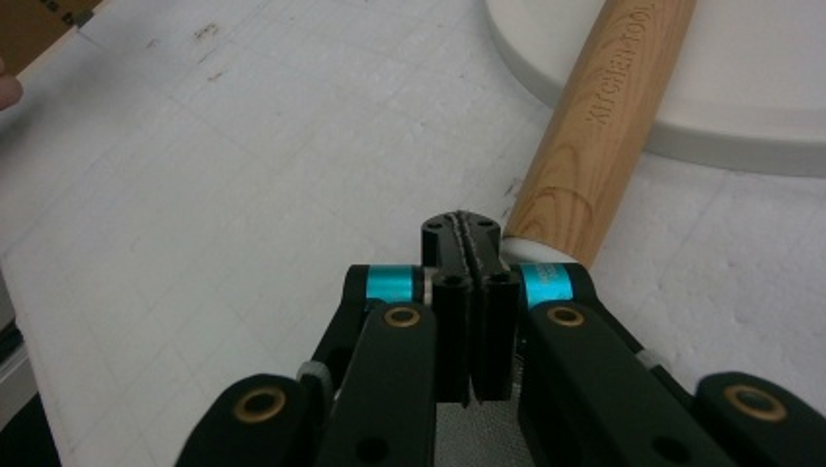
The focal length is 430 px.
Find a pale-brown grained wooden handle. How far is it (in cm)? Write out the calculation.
Location: (593, 143)
Edges: (559, 101), (645, 137)
Size in the image = √((645 − 559)² + (137 − 101)²) = 93 px
Physical size ≈ 2.4 cm
Depth = focal length × physical size ÷ size in the image = 430 × 2.4 ÷ 93 = 11.1 cm
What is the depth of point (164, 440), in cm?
13.3
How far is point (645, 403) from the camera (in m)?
0.052
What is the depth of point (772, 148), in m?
0.103
